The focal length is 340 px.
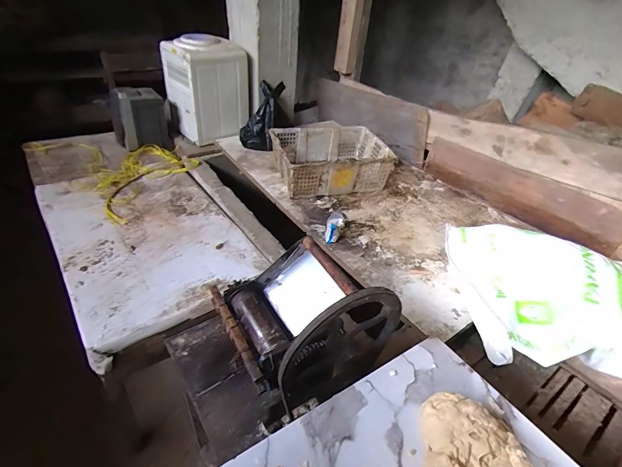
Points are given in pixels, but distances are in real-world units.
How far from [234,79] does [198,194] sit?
2.170 ft

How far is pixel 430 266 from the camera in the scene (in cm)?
114.3

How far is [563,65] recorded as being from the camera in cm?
199.8

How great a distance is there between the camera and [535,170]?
134.8 centimetres

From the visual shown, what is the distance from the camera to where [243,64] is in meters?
1.658

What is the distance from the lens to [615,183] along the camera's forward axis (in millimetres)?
1168

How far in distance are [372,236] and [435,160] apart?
2.075ft

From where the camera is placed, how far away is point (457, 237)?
3.566ft

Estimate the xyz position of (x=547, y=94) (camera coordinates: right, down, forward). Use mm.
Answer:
(1566, -920, 2287)

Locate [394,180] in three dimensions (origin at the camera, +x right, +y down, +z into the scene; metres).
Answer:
(0.386, -0.248, 1.599)

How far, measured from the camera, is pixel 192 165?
159.3 centimetres

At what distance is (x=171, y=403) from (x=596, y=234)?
1679mm

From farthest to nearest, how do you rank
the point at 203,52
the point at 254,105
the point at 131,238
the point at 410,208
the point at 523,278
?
the point at 254,105 > the point at 203,52 > the point at 410,208 > the point at 131,238 > the point at 523,278

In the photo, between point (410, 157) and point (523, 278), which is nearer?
point (523, 278)

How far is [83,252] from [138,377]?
53.9 cm

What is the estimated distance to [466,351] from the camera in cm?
106.8

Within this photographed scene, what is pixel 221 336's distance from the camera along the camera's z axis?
34.47 inches

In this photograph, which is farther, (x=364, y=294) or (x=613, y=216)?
(x=613, y=216)

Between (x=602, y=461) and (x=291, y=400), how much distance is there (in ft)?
2.732

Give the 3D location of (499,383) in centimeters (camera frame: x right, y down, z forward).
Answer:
(55.6, 44.2, 101.5)

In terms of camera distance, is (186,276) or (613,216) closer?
(186,276)

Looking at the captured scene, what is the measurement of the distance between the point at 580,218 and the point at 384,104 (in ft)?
3.230

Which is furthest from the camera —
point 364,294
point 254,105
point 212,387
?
point 254,105
